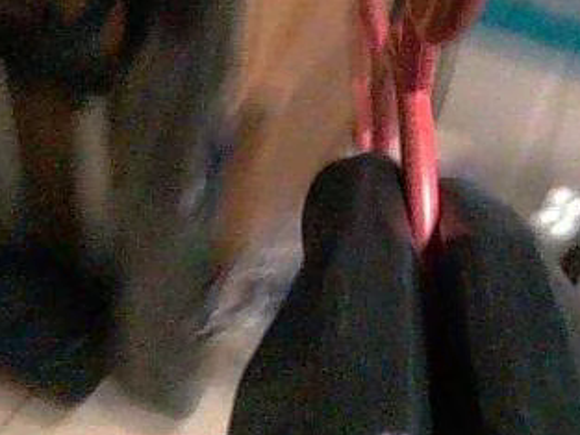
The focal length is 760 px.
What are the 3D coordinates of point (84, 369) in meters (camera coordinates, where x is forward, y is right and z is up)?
(0.931, -0.237, -0.176)

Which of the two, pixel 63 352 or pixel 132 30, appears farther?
pixel 63 352

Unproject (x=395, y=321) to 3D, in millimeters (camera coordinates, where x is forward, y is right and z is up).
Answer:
(64, 9, -9)

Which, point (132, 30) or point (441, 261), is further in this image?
point (132, 30)

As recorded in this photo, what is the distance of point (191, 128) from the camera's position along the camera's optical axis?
0.66 m

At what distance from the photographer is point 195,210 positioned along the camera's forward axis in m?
0.73

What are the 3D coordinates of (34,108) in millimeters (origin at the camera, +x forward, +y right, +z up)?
(833, -275, 119)

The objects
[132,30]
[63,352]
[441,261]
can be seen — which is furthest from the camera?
[63,352]

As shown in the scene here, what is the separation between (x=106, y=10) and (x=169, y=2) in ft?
0.17

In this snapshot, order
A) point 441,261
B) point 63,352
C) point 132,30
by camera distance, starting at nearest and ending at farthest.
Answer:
point 441,261, point 132,30, point 63,352

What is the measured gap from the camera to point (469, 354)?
6.5 centimetres

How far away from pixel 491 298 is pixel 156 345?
0.79m

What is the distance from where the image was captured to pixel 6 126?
858 mm

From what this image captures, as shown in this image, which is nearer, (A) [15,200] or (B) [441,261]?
(B) [441,261]

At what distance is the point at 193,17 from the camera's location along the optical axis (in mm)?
580

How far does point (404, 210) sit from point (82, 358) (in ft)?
2.97

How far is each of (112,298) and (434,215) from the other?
30.06 inches

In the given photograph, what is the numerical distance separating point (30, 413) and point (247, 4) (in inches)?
21.83

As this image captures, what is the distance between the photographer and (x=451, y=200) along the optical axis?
83 mm

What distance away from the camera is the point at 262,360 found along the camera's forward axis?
0.229 feet

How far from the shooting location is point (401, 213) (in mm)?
78

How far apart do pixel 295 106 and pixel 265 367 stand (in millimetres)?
777

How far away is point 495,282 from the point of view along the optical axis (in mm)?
70
